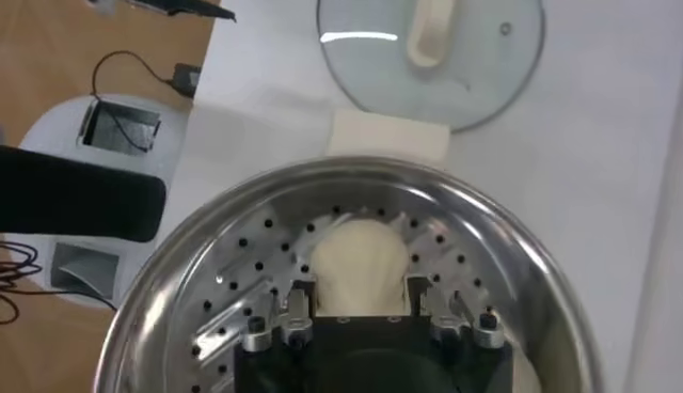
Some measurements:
Q: Can you tell how much farther the camera is from the spot at (x=399, y=208) than from the spot at (x=256, y=319)? Reply in plain English.
A: Looks like 0.114 m.
Q: Can you tell how much farther the camera is from the spot at (x=45, y=354) than from the spot at (x=524, y=129)? Reply in plain English.
A: Looks like 0.729 m.
Q: Can you tell how much farther the camera is from the spot at (x=438, y=93) than from the spot at (x=486, y=244)? Reply in plain English.
A: Looks like 0.173 m.
Q: How far does the spot at (x=598, y=124) lie from the point of view of this shot? Reply in plain English.
A: Around 0.417 m.
Q: What distance separates the spot at (x=598, y=124) from the spot at (x=438, y=93)? Reply in plain English.
A: Around 0.194 m, point to point.
